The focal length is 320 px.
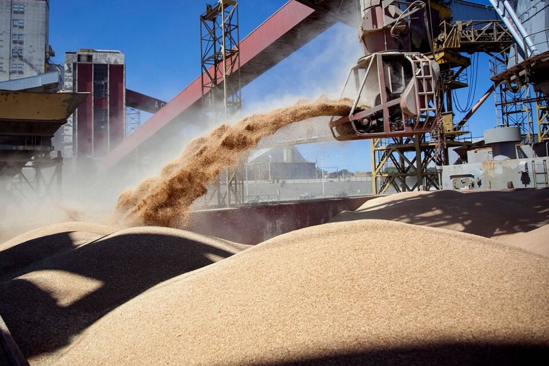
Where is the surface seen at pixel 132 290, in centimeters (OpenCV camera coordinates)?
(-127, 96, 285)

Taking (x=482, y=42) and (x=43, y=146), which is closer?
(x=43, y=146)

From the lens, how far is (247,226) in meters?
5.55

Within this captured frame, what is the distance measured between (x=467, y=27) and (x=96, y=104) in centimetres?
2455

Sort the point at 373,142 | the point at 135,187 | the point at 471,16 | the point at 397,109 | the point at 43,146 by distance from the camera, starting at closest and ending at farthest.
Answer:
the point at 397,109
the point at 135,187
the point at 43,146
the point at 373,142
the point at 471,16

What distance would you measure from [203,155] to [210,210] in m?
0.92

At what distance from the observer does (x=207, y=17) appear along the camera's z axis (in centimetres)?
1013

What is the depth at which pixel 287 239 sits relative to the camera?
281 centimetres

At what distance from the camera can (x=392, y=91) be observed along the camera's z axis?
15.5 feet

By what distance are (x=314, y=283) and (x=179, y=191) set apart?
3756 mm

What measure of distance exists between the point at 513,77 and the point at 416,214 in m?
10.6

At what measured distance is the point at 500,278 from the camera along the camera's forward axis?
2.00 metres

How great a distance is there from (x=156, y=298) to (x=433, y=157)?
35.1ft

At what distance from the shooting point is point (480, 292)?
1858mm

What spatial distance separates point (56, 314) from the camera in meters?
2.43

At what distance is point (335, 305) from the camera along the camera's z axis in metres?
1.81

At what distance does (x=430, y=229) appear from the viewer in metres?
2.89

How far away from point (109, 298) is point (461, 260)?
2.78 m

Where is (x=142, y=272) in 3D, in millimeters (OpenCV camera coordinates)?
(-1307, 888, 3158)

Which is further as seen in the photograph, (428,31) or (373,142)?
(373,142)

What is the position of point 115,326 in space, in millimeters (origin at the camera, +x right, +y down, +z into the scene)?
(-1039, 938, 2084)

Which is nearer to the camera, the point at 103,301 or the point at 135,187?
the point at 103,301

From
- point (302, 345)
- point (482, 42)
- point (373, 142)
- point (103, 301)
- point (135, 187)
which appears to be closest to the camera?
point (302, 345)
